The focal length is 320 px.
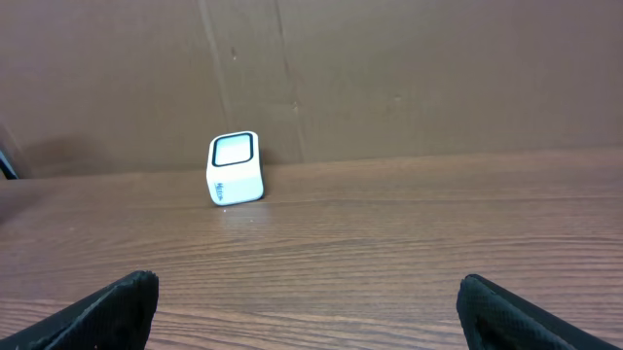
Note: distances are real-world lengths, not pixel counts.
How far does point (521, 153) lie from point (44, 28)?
37.28 inches

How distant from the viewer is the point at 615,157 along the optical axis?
49.4 cm

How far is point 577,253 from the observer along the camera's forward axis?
1.086 feet

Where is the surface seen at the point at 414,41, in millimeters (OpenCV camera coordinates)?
(174, -219, 519)

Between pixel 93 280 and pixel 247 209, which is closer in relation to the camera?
pixel 93 280

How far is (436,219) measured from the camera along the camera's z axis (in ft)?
1.371

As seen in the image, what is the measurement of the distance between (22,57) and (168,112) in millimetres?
339

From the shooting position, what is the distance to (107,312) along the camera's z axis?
0.073 m

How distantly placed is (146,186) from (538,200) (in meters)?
0.687

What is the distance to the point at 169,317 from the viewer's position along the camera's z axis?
331mm

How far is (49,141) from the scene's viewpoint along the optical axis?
0.765 meters

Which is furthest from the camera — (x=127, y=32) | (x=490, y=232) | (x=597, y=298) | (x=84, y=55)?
(x=84, y=55)

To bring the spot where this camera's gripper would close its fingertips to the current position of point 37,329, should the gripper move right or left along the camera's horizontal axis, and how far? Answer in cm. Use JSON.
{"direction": "left", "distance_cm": 5.2}

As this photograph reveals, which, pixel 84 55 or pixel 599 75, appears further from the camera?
pixel 84 55

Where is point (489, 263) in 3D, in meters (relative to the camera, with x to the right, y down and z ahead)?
(0.193, 0.097, 0.336)

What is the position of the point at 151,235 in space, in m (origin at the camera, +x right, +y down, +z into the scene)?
(-0.239, 0.094, 0.478)

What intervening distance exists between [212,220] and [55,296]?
8.26 inches

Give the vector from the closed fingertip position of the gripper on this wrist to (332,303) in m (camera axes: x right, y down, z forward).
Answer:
(0.024, 0.097, 0.223)

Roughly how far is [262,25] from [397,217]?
39.6 centimetres

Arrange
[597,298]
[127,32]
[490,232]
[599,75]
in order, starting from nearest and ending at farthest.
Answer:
[597,298]
[490,232]
[599,75]
[127,32]

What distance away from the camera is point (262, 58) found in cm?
57.6

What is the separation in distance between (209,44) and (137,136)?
28.5 cm

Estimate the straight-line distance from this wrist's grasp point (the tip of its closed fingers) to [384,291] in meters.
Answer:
0.256

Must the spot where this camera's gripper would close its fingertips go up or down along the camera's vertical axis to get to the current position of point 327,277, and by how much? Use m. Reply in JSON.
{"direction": "down", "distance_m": 0.081}

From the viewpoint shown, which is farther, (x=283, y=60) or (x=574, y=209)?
(x=283, y=60)

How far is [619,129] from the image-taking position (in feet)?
1.724

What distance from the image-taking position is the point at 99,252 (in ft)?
1.499
